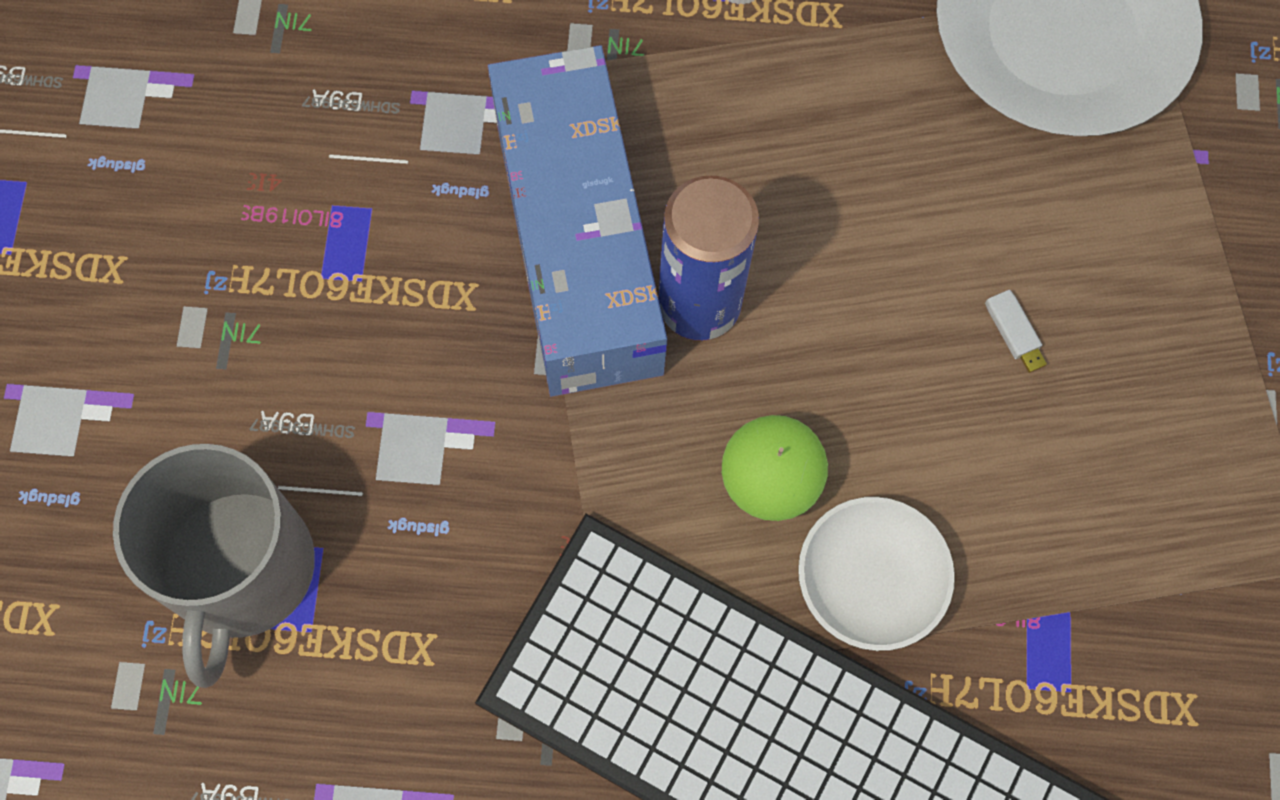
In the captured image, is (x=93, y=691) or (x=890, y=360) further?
(x=890, y=360)

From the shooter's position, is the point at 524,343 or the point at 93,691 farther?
the point at 524,343

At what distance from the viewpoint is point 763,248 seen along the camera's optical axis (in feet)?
3.304

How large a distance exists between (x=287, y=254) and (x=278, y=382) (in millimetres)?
87

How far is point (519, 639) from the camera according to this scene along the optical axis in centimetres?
91.1

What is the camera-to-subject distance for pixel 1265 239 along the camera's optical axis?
3.338 ft

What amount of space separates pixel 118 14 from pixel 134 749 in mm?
494

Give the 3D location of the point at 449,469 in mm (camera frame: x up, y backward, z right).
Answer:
(-43, -960, -118)

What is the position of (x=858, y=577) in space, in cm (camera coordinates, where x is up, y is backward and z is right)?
(-10.7, -93.6, 13.2)

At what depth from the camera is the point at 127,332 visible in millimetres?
985

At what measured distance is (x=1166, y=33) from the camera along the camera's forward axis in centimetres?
104.8

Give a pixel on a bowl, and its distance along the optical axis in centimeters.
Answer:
(876, 573), 93.7 centimeters

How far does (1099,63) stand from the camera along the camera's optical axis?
3.442 feet

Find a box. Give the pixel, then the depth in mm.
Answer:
(578, 221), 937 mm

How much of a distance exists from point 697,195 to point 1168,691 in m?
0.407

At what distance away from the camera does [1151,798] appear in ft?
2.968

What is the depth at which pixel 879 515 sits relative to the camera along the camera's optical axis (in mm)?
938

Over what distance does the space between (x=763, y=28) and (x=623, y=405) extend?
28.8 cm

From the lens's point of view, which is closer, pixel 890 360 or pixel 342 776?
pixel 342 776
